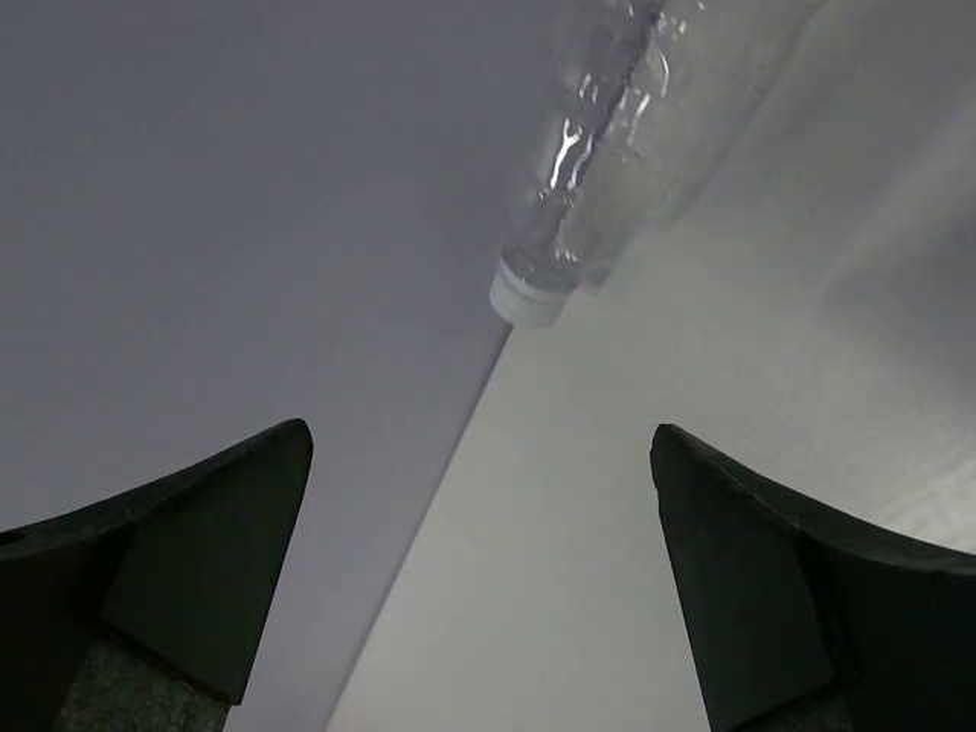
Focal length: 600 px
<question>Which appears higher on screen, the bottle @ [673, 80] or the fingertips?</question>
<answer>the bottle @ [673, 80]</answer>
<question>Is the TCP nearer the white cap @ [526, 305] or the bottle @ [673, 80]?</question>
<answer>white cap</answer>
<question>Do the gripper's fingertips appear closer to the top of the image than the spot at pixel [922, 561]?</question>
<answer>yes</answer>
